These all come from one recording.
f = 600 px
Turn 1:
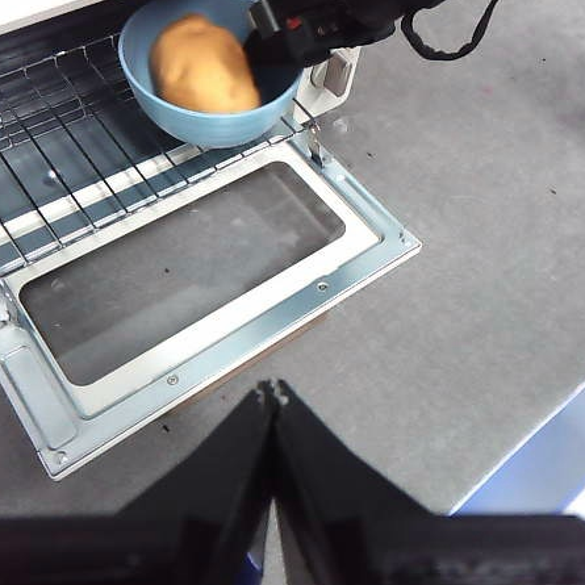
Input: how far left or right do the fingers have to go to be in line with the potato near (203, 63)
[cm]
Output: 4.5 cm to the left
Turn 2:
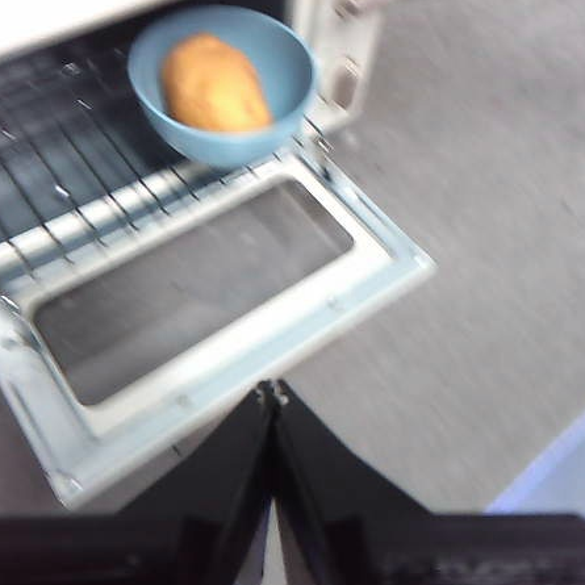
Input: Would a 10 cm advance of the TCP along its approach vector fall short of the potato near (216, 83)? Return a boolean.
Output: True
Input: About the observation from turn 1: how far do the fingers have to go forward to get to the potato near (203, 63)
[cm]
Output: About 30.5 cm
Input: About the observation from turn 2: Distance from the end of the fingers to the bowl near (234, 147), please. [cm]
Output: About 28.6 cm
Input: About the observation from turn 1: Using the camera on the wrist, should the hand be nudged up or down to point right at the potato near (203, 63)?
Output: Up
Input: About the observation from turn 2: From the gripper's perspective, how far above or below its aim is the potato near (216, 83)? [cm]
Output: 5.4 cm up
